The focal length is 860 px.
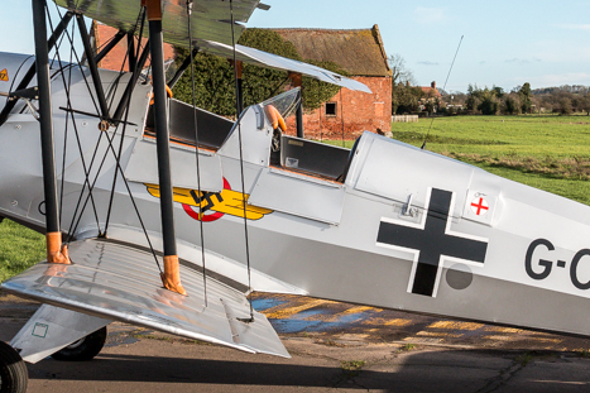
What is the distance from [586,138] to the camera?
5067cm

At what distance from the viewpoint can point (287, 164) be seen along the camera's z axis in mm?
6801

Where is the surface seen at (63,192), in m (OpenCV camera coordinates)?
(-1.81, -0.03, 6.92)

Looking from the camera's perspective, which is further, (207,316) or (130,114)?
(130,114)

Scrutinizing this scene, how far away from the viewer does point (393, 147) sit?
659cm

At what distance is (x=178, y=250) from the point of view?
6.74 m

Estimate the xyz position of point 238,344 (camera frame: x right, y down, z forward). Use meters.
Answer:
(-0.33, 0.87, 5.11)

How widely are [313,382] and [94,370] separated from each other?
1826 millimetres

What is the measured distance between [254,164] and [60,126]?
1601 millimetres

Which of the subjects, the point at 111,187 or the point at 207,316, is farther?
the point at 111,187

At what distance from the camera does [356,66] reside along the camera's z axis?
59225 mm

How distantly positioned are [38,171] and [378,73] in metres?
53.1

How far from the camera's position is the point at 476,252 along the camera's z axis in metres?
6.27

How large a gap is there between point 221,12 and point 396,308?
2.69 metres

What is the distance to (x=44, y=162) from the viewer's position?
19.9 feet

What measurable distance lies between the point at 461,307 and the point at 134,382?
2644 mm

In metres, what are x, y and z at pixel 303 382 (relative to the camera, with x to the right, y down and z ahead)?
(0.08, 1.50, 6.92)

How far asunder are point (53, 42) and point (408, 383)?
12.5 ft

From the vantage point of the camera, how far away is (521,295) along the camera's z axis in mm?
6203

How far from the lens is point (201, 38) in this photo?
8.09 m

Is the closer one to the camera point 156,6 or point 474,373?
point 156,6
